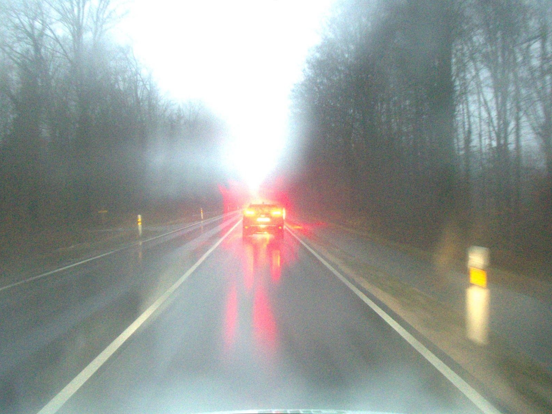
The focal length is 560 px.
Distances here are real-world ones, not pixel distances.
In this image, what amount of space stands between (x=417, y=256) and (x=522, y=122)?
13.2 metres

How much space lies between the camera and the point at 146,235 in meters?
27.2

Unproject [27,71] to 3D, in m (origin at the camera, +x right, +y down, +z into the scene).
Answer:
(-13.88, -7.22, 31.05)

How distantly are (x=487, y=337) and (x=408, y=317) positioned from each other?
5.19 ft

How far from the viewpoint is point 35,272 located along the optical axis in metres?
13.2

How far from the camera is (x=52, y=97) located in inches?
1183

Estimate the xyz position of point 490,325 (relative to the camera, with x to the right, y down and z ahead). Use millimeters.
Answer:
(2478, 1303, 6467)

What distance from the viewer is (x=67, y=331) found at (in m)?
6.88

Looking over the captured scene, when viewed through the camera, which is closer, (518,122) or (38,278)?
(38,278)

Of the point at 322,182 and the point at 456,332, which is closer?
the point at 456,332

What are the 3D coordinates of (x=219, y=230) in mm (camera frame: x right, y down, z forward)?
(-2261, 899, 22362)

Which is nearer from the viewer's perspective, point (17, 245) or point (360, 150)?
point (17, 245)

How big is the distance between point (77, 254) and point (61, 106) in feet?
49.8

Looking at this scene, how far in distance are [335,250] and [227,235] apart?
5.04 metres

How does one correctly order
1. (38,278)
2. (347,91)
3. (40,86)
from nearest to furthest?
(38,278)
(347,91)
(40,86)

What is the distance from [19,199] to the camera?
3046 cm

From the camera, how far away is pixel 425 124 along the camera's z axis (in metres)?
23.8

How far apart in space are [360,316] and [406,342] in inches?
49.6

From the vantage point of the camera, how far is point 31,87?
30.0 meters

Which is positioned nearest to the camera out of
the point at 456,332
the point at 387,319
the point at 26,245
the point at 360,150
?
the point at 456,332

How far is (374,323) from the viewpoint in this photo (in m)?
7.17

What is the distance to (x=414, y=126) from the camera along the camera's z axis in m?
29.0

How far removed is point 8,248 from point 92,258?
8739 millimetres
